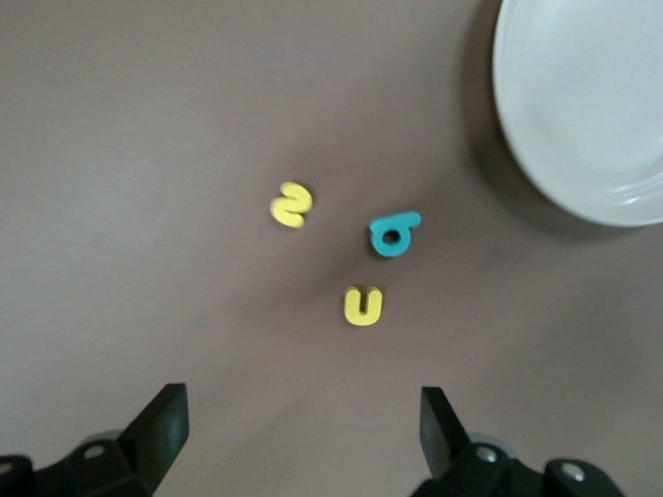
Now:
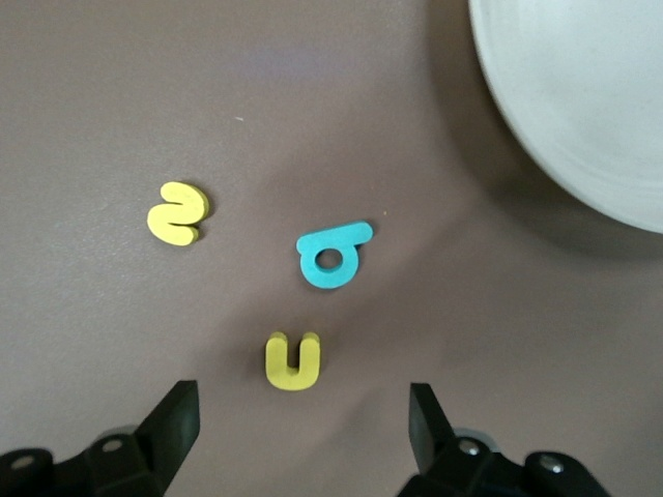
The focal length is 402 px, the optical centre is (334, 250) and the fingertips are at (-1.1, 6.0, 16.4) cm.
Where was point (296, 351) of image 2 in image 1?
[366, 299]
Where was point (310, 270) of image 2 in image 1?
[378, 244]
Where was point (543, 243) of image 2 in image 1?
[529, 228]
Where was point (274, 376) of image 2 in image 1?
[350, 315]
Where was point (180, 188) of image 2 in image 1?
[294, 187]
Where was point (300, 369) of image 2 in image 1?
[368, 311]
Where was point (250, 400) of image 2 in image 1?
[332, 332]
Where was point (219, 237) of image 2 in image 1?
[317, 220]
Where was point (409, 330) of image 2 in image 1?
[441, 286]
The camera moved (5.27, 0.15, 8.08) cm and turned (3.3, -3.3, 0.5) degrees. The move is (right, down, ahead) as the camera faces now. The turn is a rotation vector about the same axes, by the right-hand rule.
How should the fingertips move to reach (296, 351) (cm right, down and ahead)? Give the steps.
In image 1: (366, 299)
Lens distortion: small
Without the rotation = (366, 299) rotated by (-3.3, 3.3, -0.5) degrees = (390, 323)
Shift in x = 390 - 296 = 94 px
Pixels from centre = 390 - 334 = 56 px
Depth = (focal length * move right - pixels from centre * move ahead) / shift = (402 * 5.27 - 56 * 8.08) / 94 = (2118.54 - 452.48) / 94 = 1666.06 / 94 = 17.7 cm
Right of the camera = (x - centre x) * depth / focal length = (296 - 334) * 17.7 / 402 = -1.7 cm
Down from the camera = (y - centre y) * depth / focal length = (351 - 250) * 17.7 / 402 = 4.4 cm
Offset = (right, down, depth) - fingertips = (-1.7, 4.4, 17.7) - (-1.1, 6.0, 16.4) = (-0.6, -1.6, 1.3) cm
Would closing now pinch that exact spot? no
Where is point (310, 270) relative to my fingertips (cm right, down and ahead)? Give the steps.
In image 1: (378, 244)
Lens distortion: small
Without the rotation = (378, 244) rotated by (-3.3, 3.3, -0.5) degrees = (402, 267)
Shift in x = 402 - 310 = 92 px
Pixels from centre = 402 - 334 = 68 px
Depth = (focal length * move right - pixels from centre * move ahead) / shift = (402 * 5.27 - 68 * 8.08) / 92 = (2118.54 - 549.44) / 92 = 1569.1 / 92 = 17.1 cm
Right of the camera = (x - centre x) * depth / focal length = (310 - 334) * 17.1 / 402 = -1.0 cm
Down from the camera = (y - centre y) * depth / focal length = (270 - 250) * 17.1 / 402 = 0.9 cm
Offset = (right, down, depth) - fingertips = (-1.0, 0.9, 17.1) - (-1.1, 6.0, 16.4) = (0.1, -5.1, 0.7) cm
Would closing now pinch that exact spot? no
